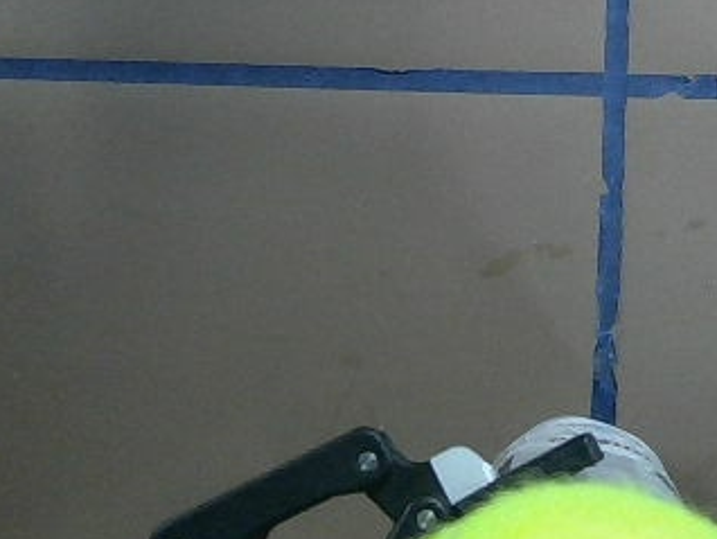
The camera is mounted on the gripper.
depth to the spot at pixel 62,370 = 48.3 centimetres
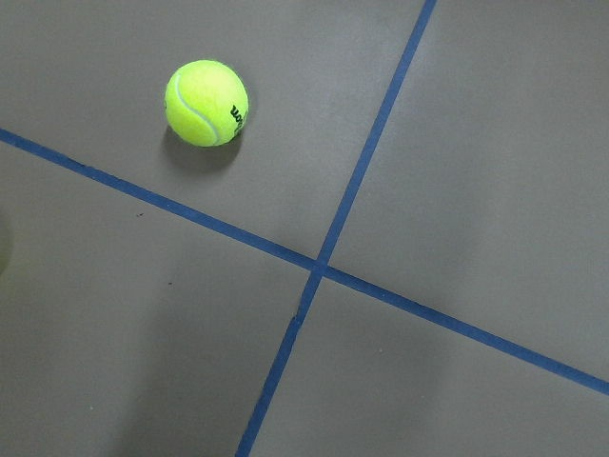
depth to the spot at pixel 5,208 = 37.0 centimetres
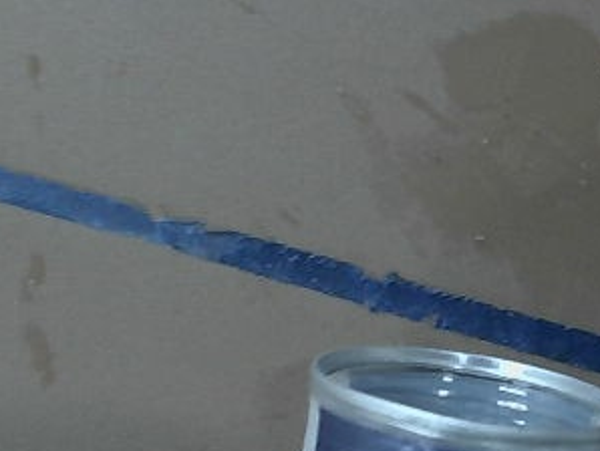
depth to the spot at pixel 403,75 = 25.7 centimetres
